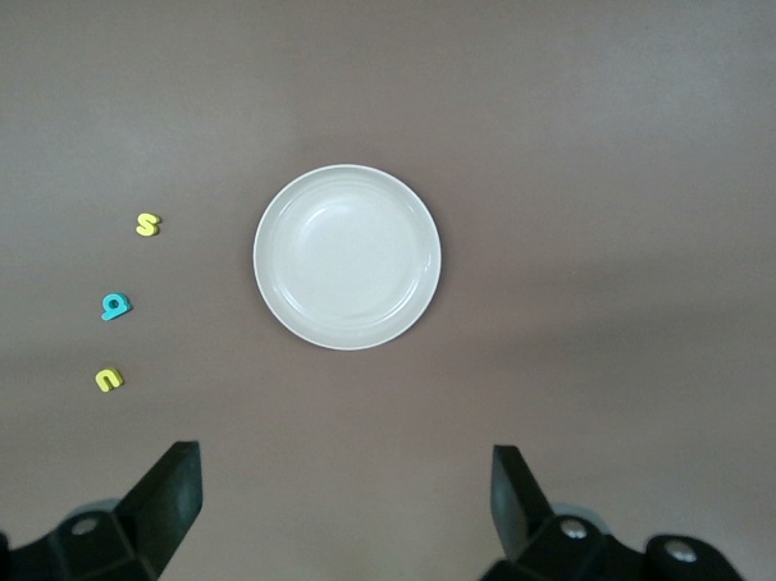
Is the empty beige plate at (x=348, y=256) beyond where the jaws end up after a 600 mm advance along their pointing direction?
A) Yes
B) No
B
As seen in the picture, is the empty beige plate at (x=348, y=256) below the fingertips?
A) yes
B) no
B
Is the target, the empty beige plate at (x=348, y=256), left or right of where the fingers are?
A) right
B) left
B
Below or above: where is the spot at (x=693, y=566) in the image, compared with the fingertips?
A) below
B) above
A
